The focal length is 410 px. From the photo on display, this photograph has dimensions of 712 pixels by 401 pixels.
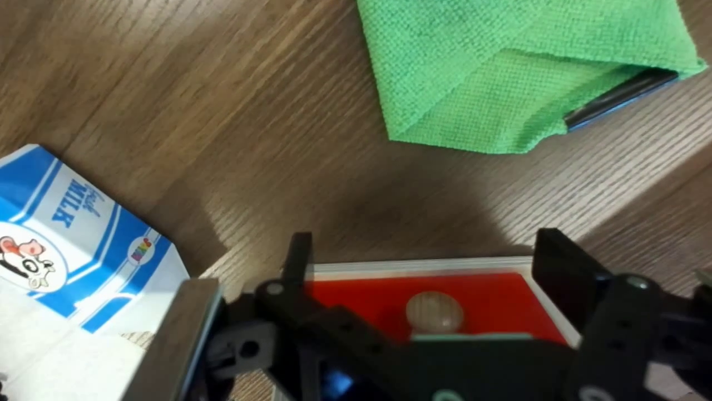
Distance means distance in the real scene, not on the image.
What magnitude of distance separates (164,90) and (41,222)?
0.075 metres

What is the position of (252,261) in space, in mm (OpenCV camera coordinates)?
(-59, 33, 229)

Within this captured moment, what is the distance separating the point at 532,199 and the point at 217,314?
0.557 feet

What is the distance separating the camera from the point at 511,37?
0.558 feet

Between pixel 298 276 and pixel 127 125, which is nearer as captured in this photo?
pixel 298 276

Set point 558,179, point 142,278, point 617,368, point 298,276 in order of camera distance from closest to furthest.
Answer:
point 617,368 → point 298,276 → point 142,278 → point 558,179

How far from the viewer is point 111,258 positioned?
0.594 ft

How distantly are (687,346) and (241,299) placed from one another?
125 mm

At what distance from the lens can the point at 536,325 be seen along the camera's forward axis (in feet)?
0.582

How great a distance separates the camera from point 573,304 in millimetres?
134

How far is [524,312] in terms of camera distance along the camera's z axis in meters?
0.186

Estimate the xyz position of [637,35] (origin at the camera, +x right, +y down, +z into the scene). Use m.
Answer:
(0.112, -0.067, 0.164)

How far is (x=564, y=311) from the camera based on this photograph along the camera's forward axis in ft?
0.458

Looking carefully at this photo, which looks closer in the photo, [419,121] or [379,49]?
[379,49]

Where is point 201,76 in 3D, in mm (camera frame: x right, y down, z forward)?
(-70, -57, 184)

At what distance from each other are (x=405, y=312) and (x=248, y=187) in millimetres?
99

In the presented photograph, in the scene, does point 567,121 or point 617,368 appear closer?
point 617,368

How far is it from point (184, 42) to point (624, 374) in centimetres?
19.0

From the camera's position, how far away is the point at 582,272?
0.422 feet

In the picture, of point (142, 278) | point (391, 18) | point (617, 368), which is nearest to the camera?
point (617, 368)

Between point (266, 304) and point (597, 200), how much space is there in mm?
185

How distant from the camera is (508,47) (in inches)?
6.80

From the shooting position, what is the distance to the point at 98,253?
178 millimetres
